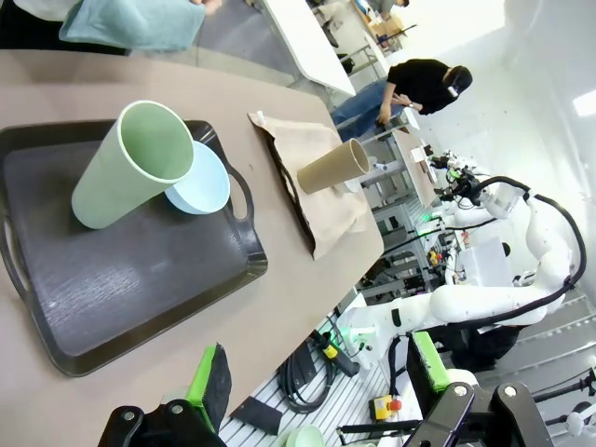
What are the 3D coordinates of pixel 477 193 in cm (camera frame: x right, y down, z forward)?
(63.4, -12.9, 108.3)

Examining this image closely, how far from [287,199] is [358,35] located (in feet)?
12.823

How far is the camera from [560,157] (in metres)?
3.218

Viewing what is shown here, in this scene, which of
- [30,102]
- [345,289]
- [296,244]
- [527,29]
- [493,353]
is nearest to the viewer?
[30,102]

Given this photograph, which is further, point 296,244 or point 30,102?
point 296,244

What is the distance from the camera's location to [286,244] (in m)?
0.689

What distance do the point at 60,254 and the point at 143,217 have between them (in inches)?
5.28

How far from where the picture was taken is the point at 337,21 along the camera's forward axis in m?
3.722

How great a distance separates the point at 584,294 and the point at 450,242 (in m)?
2.260

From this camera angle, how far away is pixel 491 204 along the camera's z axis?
108.3cm

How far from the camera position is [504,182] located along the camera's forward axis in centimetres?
103.0

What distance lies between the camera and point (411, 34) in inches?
142.40

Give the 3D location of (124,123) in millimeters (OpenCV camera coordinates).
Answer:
(-168, -103, 287)

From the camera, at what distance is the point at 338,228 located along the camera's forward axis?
846 millimetres

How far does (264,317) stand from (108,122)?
39.4 cm

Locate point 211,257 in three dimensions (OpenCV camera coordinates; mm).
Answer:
(-132, 43, 507)

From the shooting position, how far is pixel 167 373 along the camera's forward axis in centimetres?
38.2

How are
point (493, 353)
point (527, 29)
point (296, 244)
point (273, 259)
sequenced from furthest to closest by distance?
1. point (527, 29)
2. point (493, 353)
3. point (296, 244)
4. point (273, 259)

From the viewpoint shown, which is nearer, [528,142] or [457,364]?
[457,364]

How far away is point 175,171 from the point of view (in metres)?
0.320

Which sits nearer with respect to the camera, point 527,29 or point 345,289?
point 345,289

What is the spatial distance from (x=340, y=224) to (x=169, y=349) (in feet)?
1.863

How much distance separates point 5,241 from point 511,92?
15.096ft
